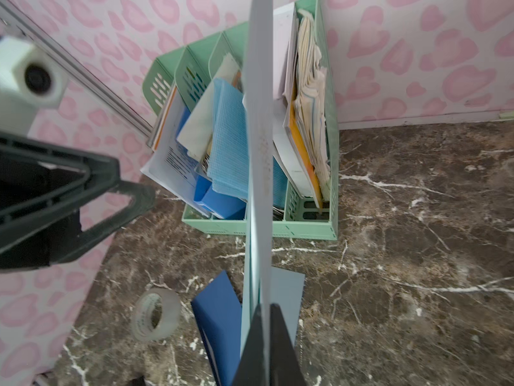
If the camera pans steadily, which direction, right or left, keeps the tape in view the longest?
left
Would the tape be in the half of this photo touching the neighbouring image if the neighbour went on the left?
yes
